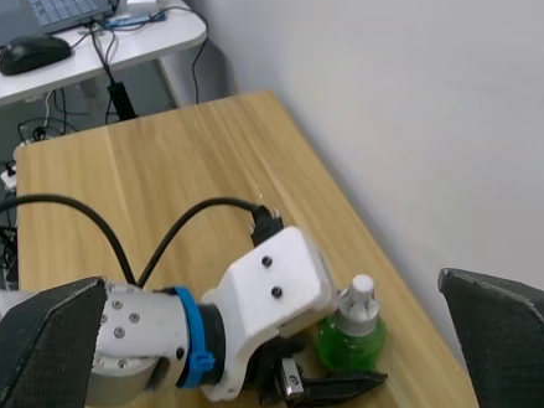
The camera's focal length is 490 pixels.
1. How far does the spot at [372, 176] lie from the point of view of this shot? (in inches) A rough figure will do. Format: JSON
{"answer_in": 20}
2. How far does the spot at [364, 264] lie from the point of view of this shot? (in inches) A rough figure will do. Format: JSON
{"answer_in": 18}
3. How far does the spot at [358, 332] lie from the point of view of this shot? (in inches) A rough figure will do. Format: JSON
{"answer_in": 13}
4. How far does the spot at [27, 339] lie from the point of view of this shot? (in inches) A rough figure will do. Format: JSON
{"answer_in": 3}
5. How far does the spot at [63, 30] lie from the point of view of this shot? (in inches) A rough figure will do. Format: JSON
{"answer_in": 33}
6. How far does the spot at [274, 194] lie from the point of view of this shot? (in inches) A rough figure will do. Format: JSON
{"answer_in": 20}
